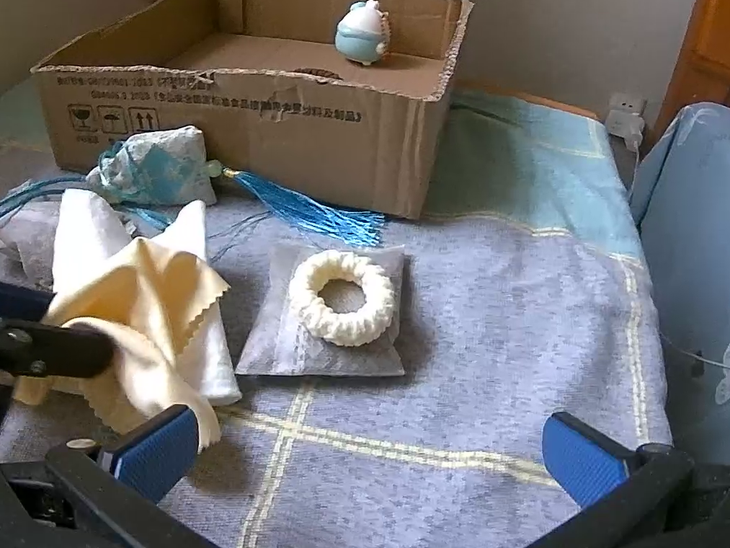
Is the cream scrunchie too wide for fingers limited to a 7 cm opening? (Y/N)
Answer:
N
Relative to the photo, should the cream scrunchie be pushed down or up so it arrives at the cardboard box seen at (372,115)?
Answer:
up
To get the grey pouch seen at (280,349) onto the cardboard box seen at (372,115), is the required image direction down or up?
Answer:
up
